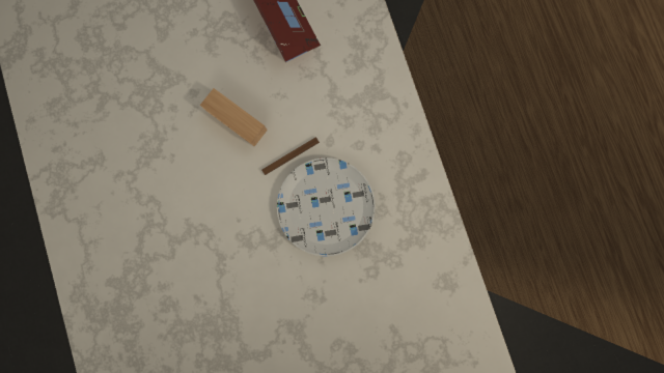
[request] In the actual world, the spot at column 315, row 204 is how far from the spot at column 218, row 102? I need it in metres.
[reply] 0.217
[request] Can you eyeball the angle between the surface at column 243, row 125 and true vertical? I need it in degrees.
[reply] 90
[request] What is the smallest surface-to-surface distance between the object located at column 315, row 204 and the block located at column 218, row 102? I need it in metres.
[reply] 0.073
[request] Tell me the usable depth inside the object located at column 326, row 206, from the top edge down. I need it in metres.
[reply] 0.011
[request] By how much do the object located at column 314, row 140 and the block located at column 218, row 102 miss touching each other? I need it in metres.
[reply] 0.038
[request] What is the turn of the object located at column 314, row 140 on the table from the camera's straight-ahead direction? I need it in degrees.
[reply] 58
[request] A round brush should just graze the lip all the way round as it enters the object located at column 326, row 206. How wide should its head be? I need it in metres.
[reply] 0.147
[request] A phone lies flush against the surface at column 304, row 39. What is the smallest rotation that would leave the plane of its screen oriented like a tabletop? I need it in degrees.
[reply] 40
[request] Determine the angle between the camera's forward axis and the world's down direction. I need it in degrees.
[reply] 6
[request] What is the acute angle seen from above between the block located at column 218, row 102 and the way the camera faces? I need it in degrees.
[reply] 54
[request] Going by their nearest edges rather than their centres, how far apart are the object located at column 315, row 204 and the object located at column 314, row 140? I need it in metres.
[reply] 0.019
